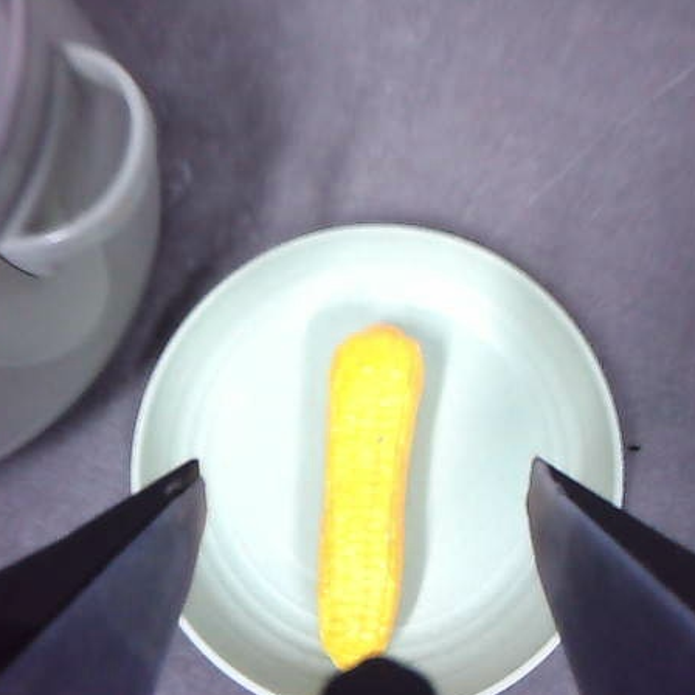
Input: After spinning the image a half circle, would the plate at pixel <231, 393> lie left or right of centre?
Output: right
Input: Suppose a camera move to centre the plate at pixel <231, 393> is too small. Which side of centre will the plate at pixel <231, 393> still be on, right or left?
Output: left
